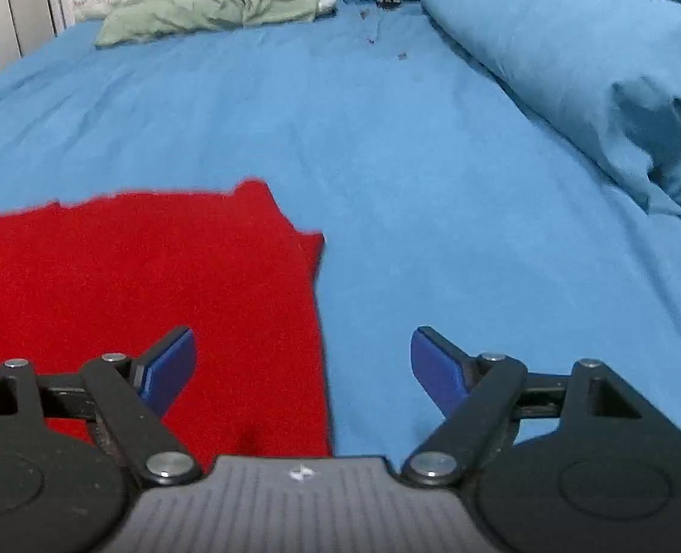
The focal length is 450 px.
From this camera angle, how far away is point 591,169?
35.4cm

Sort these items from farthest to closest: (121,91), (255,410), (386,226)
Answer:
(121,91) > (386,226) > (255,410)

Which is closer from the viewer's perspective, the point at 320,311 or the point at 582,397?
the point at 582,397

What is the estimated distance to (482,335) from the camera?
24.4 cm

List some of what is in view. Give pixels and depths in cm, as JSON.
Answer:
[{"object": "blue bed sheet", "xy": [444, 146], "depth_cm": 41.3}]

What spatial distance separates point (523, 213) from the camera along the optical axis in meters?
0.320

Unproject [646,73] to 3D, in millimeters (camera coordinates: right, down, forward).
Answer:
(263, -161, 283)

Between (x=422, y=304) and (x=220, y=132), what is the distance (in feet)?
1.113

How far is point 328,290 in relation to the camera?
28.1 cm

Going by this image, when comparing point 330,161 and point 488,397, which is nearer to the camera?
point 488,397

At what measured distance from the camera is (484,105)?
0.488 metres

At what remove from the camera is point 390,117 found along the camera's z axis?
0.483 meters

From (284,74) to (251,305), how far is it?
1.667 feet

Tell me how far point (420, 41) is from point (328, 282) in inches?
27.09

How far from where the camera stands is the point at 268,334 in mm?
239

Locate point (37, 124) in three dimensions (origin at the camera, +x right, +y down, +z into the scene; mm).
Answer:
(-500, -247, 588)

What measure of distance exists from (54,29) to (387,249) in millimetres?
1751

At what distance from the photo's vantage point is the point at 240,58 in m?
0.743
